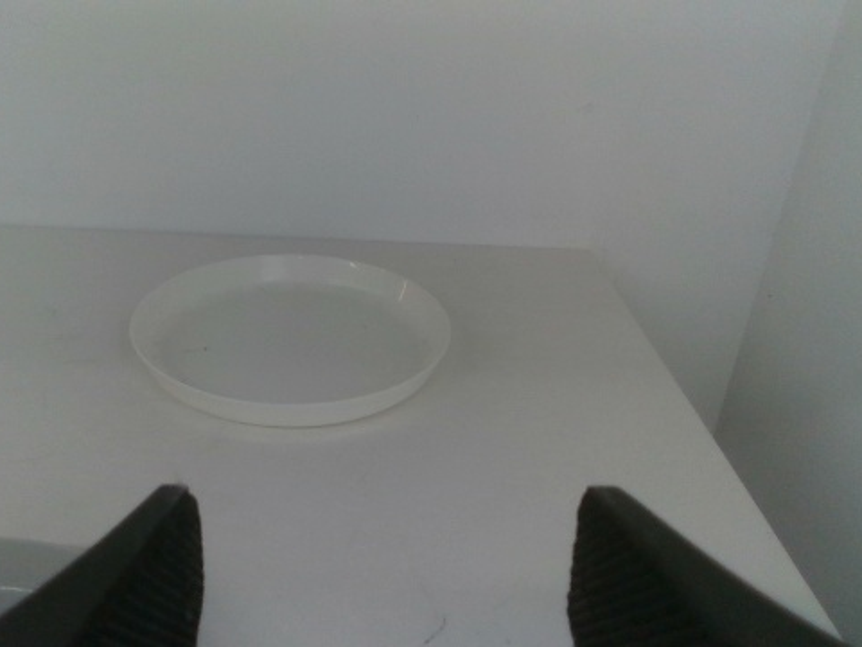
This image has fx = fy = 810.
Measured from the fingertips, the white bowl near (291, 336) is 38.1 centimeters away.
